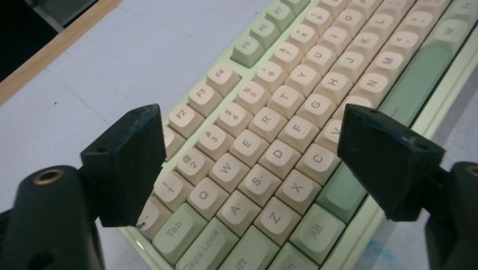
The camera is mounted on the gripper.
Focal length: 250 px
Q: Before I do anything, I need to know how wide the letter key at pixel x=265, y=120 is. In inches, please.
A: 0.6 in.
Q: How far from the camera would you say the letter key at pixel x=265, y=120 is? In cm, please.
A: 14.6 cm.
